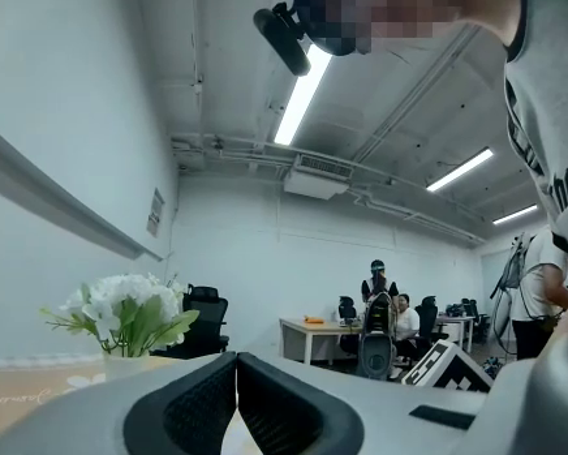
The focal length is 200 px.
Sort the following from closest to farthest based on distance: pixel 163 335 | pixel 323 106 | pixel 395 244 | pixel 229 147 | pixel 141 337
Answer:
pixel 141 337
pixel 163 335
pixel 323 106
pixel 229 147
pixel 395 244

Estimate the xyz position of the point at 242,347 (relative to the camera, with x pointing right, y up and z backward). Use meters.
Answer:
(-0.554, -1.814, -2.575)

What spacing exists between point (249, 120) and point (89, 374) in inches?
115.38

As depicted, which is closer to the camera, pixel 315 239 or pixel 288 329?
pixel 288 329

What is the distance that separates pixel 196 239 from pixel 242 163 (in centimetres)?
159.2

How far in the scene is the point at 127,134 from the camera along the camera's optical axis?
3.993 feet

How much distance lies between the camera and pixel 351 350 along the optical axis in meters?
2.855

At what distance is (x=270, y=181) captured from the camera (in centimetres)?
347.6

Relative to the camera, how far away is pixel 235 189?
3.269 meters

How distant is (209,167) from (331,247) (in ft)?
8.429

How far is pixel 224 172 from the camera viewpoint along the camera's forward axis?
3.279 m

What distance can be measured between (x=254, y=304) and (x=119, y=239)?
210.3 centimetres

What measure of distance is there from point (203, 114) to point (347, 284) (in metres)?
3.507

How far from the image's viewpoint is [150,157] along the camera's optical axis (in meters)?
1.748

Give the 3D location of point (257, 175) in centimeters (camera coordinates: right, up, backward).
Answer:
(-45.0, 93.1, -344.6)

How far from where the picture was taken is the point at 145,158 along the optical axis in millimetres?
1631

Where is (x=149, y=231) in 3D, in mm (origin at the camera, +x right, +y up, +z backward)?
(-1538, -9, -1911)

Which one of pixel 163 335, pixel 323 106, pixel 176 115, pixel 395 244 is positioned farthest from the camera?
pixel 395 244

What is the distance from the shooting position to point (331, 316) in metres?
3.193

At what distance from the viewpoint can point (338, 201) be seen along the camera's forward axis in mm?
3895

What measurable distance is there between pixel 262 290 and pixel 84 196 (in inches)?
102.50

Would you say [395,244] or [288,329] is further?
[395,244]

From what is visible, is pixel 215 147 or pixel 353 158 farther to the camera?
pixel 353 158
